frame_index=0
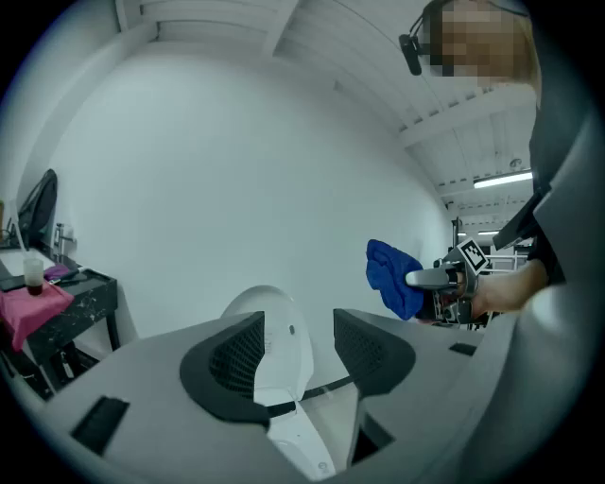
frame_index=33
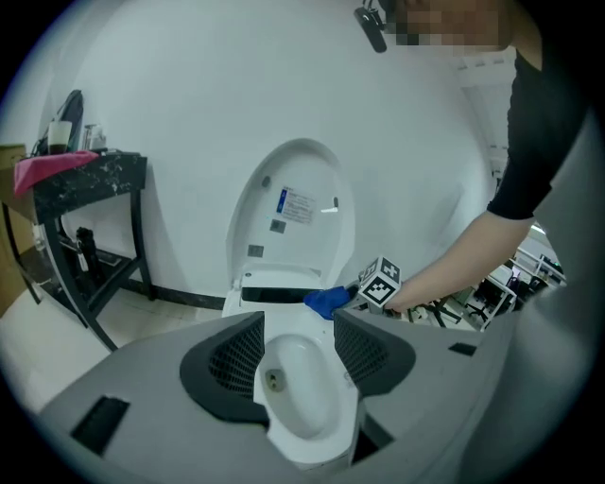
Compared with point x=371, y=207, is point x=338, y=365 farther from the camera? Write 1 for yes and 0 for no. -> 0
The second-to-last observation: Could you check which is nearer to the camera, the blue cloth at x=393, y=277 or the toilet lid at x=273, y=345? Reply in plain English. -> Of the blue cloth at x=393, y=277 and the toilet lid at x=273, y=345, the camera is closer to the blue cloth.
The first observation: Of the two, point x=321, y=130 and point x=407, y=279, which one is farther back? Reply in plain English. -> Between point x=321, y=130 and point x=407, y=279, the one lying at greater depth is point x=321, y=130.
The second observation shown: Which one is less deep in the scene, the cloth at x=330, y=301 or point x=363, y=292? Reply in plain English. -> Of the cloth at x=330, y=301 and point x=363, y=292, the camera is closer to point x=363, y=292.
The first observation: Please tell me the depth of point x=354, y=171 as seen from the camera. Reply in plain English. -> The estimated depth of point x=354, y=171 from the camera is 36.0 inches.
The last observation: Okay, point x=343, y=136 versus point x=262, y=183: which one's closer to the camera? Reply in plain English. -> Comparing point x=343, y=136 with point x=262, y=183, the nearer to the camera is point x=262, y=183.
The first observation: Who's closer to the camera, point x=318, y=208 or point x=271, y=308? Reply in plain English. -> Comparing point x=318, y=208 and point x=271, y=308, the smaller distance from the camera belongs to point x=271, y=308.
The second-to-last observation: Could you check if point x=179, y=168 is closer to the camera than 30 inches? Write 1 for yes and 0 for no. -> 1
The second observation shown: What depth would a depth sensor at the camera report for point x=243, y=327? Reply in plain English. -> The depth of point x=243, y=327 is 3.2 inches.
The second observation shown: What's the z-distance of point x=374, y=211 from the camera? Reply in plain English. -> Point x=374, y=211 is at a depth of 28.7 inches.
